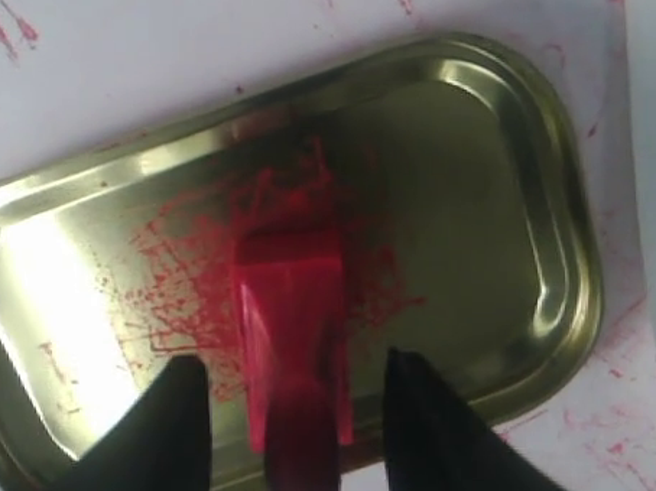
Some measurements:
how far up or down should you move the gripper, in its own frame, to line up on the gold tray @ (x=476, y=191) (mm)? 24 millimeters up
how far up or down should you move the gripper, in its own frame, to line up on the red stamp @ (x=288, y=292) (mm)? 12 millimeters up
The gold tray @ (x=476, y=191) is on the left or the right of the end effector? Right
